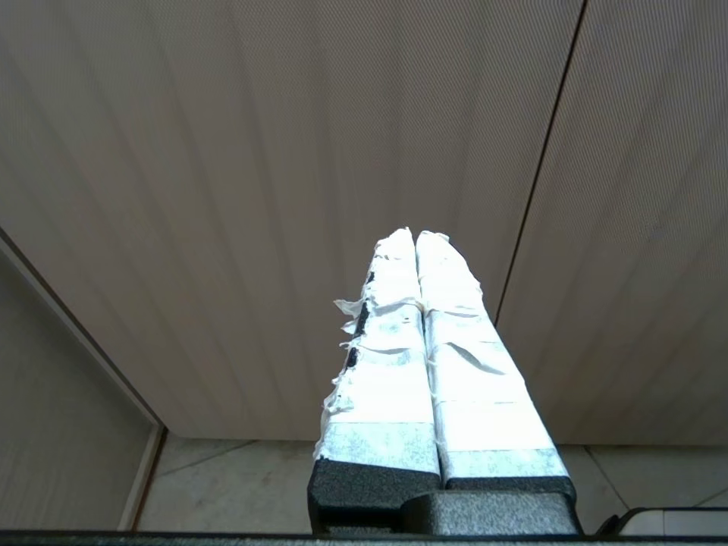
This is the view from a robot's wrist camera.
[request] Can you tell how far the cabinet door at pixel [266, 152] is from the camera? (in centimeters) Use a full sentence.
[reply] Relative to the camera, the cabinet door at pixel [266, 152] sits at a depth of 33.7 cm.
[request] How far from the camera would you say the point at [135, 136] is? (in centimeters) Use a full sentence.
[reply] The camera's distance to the point at [135, 136] comes out to 33.3 cm.
[request] how much farther is the point at [699, 242] compared to the point at [356, 61]
(in centimeters) Use a full sentence.
[reply] Relative to the point at [356, 61], the point at [699, 242] is further back by 9.8 cm.
